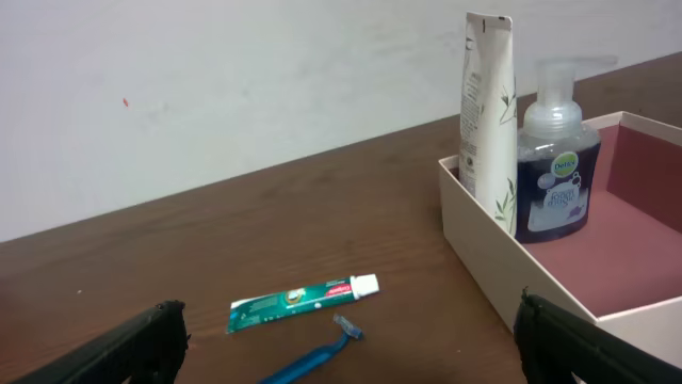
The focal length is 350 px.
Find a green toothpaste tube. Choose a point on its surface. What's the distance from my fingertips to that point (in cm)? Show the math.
Where the fingertips would meet: pixel (340, 315), depth ≈ 9.5 cm
Green toothpaste tube: pixel (302, 301), depth ≈ 31.6 cm
Ahead = object depth − fingertip depth = 31.6 − 9.5 = 22.1 cm
Right of the fingertips ≈ -3.7 cm
Down from the fingertips ≈ 6.5 cm
Distance = √(ahead² + right² + down²) = √(22.1² + (-3.7)² + 6.5²) = 23.3 cm
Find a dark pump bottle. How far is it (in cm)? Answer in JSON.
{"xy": [555, 160], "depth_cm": 28.4}
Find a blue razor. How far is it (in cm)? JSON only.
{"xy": [319, 355], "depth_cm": 27.5}
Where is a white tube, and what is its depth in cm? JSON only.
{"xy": [489, 117], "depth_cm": 24.1}
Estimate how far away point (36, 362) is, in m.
0.335
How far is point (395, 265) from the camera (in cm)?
34.9
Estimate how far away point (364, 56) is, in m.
0.559
